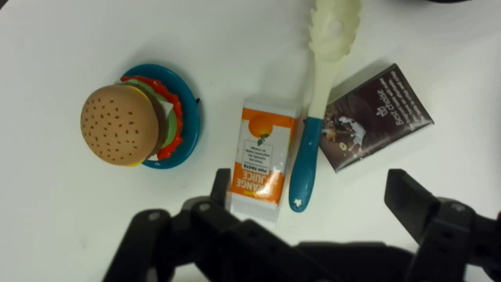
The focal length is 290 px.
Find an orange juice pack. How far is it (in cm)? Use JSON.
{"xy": [260, 156], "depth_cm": 20.3}
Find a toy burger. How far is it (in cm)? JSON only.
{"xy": [119, 125], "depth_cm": 21.2}
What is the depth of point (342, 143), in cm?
21.0
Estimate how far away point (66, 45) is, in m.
0.291
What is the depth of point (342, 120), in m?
0.207
